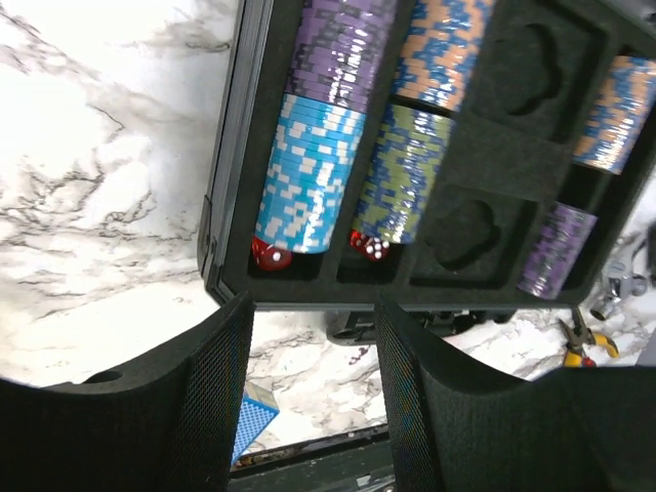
How big is the sideways gap from the hand to the red die at (272, 258), and which way? Measure in cm. -> It comes to 2.4 cm left.
Robot, how far forward along the approach axis is the red die at (272, 258) from your fingertips? Measure in cm. -> About 5.1 cm, forward only.
